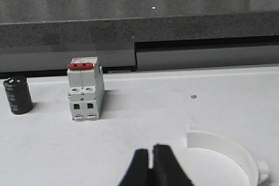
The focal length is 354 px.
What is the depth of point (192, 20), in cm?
52.8
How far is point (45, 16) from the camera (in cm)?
55.9
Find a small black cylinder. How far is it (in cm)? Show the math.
Location: (18, 95)
Edge pixels: (13, 76), (23, 113)
Size in the image = sqrt((23 - 13)^2 + (113 - 76)^2) = 38 px
Actual size: about 5.4 cm
Depth = focal length * actual size / size in the image = 354 * 5.4 / 38 = 50.3 cm
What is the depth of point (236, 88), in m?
0.520
